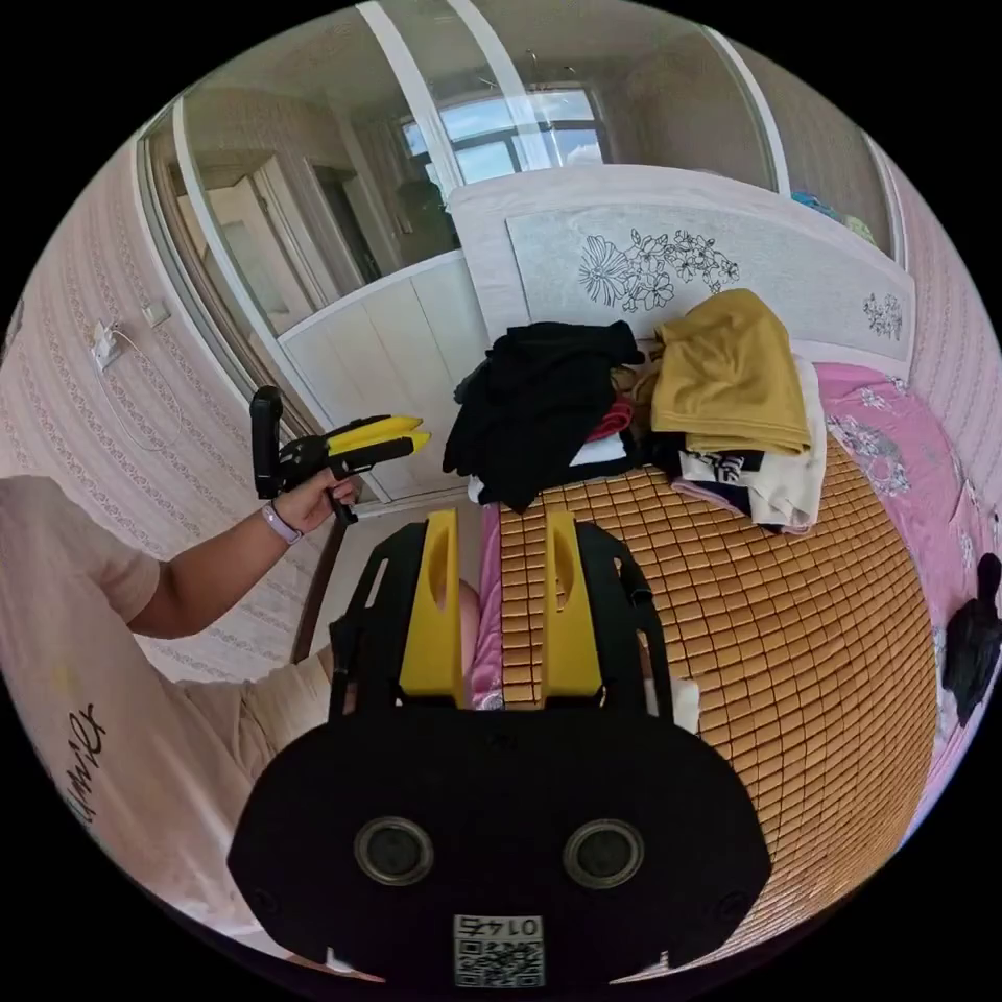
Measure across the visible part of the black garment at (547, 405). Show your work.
True size ≈ 18.0 cm
Edge pixels: (486, 364), (588, 433)
Size in pixels = √((588 − 486)² + (433 − 364)²) = 123 px
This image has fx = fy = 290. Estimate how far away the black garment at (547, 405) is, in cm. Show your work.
Distance = focal length × true size ÷ size in pixels = 290 × 18.0 ÷ 123 = 42.4 cm
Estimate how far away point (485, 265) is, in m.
0.500
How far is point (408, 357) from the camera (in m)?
0.763
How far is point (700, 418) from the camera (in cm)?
32.5
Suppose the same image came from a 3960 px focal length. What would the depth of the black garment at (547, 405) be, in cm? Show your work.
Distance = focal length × true size ÷ size in pixels = 3960 × 18.0 ÷ 123 = 579.5 cm
